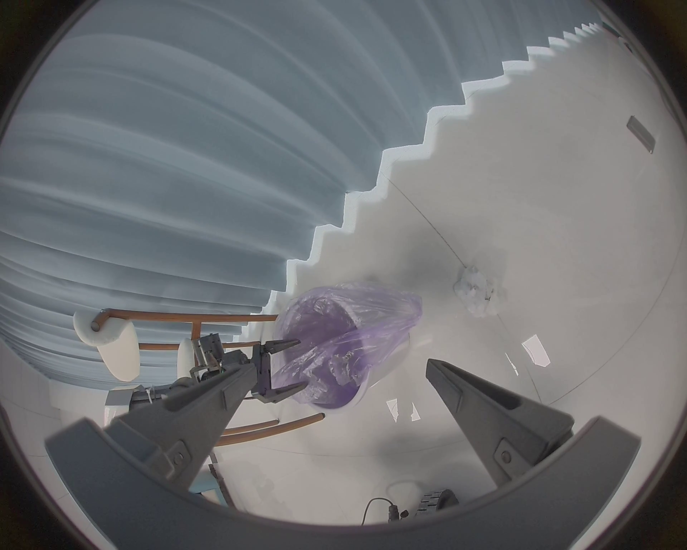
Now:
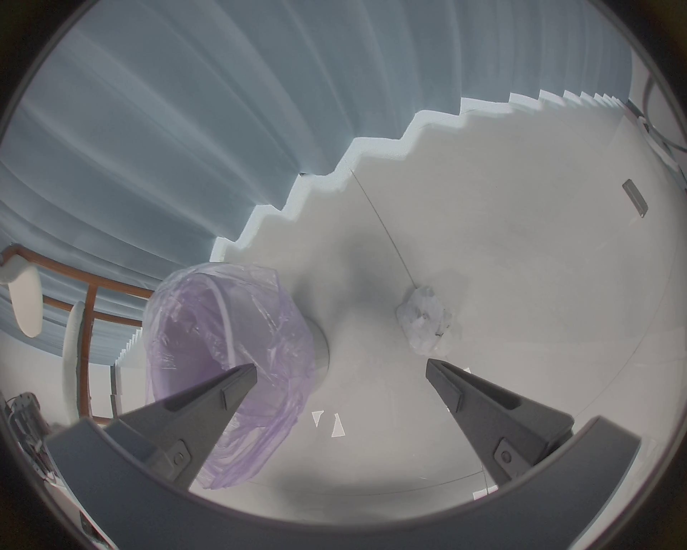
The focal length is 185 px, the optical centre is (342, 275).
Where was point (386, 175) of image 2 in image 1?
[420, 177]
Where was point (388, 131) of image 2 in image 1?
[411, 139]
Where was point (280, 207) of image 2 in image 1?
[339, 225]
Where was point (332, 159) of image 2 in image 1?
[371, 175]
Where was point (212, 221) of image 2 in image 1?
[284, 248]
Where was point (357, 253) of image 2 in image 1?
[413, 249]
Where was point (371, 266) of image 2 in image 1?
[427, 257]
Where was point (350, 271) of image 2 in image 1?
[411, 264]
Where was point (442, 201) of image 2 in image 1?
[471, 190]
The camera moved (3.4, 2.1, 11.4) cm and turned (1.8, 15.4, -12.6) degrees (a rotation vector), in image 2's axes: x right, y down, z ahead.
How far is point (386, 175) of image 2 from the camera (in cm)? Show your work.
In image 1: (420, 177)
Lens distortion: too large to triangulate
Depth ≈ 40.4 cm
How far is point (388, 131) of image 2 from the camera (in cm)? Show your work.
In image 1: (411, 139)
Lens distortion: too large to triangulate
Depth ≈ 40.4 cm
